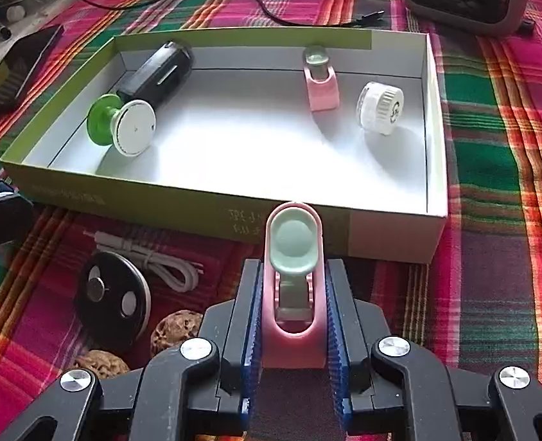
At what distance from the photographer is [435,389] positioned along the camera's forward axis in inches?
2.66

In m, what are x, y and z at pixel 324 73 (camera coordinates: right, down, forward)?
(0.032, -0.089, 0.227)

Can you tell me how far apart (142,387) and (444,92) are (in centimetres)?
24.6

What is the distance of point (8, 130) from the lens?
0.933 ft

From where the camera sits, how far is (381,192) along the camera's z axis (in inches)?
7.50

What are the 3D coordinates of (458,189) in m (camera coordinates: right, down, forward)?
(0.095, -0.014, 0.186)

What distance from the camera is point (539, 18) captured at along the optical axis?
29.3 cm

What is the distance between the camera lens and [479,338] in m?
0.141

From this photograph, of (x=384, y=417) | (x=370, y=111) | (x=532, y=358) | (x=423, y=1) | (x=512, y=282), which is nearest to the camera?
(x=384, y=417)

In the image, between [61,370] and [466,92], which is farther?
[466,92]

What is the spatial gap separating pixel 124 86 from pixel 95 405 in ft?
0.710

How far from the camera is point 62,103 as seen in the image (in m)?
0.240

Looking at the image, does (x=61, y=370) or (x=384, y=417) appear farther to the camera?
(x=61, y=370)

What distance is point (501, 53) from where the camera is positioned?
25.5 centimetres

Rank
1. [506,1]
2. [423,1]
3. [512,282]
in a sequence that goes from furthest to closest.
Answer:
[423,1], [506,1], [512,282]

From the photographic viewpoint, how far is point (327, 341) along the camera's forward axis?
0.104 m

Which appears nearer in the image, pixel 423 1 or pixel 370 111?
pixel 370 111

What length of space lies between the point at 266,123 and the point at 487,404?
7.80 inches

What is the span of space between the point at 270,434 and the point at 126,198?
0.122 metres

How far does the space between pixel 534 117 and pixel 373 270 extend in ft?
0.523

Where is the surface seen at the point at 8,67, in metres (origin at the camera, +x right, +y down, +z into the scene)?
(-0.293, -0.157, 0.342)

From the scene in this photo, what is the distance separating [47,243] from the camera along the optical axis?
0.663 feet

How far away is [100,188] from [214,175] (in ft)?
0.206
